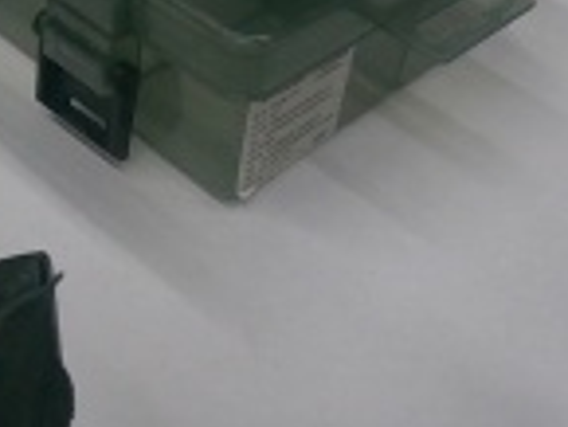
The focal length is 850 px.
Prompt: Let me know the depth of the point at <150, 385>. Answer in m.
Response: 0.160 m.

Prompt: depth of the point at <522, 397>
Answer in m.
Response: 0.170 m.

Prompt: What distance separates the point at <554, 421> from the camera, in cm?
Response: 16.7 cm.

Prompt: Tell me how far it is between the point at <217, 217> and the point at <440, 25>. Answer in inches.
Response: 2.7 in.

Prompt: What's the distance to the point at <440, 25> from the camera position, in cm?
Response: 20.1 cm.

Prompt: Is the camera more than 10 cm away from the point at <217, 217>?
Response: Yes.

